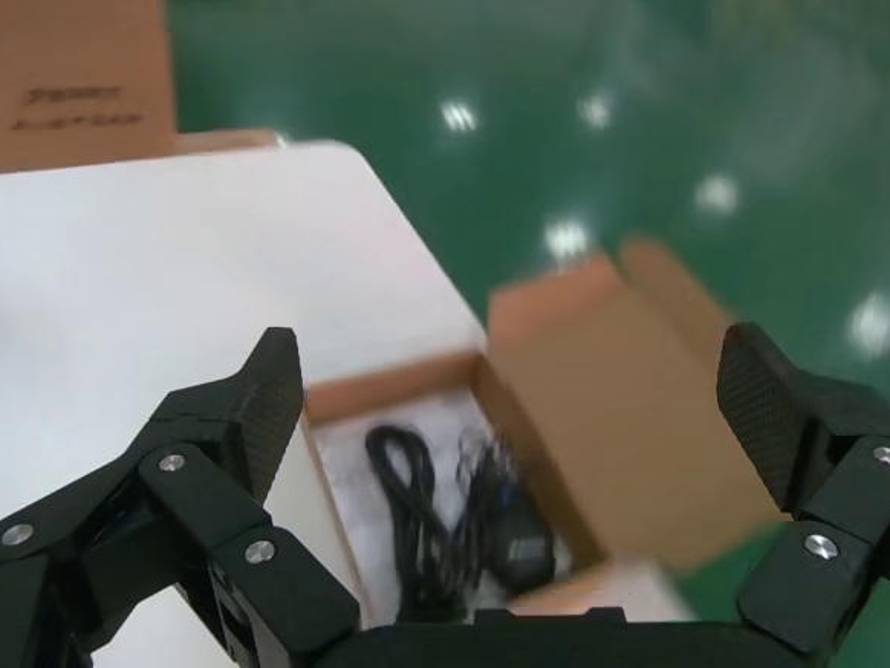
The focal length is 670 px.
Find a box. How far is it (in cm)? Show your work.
Location: (589, 378)
Endpoints: (490, 302), (591, 566)
Apparent span = sqrt((591 - 490)**2 + (566 - 302)**2) = 283 px
Physical span ~ 24.7 cm
Distance = focal length * physical span / apparent span = 670 * 24.7 / 283 = 58.5 cm
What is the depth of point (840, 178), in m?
2.172
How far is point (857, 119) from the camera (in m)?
2.434
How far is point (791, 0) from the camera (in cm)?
318.5
